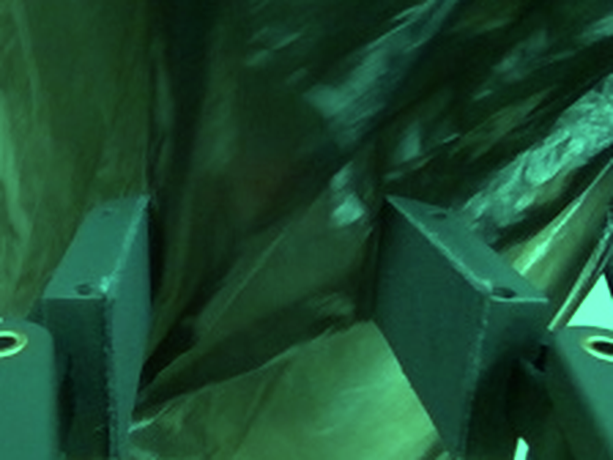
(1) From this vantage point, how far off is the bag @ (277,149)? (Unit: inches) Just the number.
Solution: 3.5
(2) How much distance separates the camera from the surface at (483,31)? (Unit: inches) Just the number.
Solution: 3.5
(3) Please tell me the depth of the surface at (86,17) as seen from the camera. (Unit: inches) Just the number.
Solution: 3.7
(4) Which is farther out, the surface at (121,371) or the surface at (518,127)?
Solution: surface at (518,127)
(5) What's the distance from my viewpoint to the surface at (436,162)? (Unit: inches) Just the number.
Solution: 3.9
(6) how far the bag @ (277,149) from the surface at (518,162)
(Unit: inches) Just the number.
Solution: 1.7
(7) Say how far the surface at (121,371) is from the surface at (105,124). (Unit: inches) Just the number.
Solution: 1.7
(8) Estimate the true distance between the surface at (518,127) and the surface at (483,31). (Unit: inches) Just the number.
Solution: 0.7
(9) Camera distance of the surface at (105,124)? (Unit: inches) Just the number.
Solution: 3.9
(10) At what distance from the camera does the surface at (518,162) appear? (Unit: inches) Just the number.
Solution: 4.1
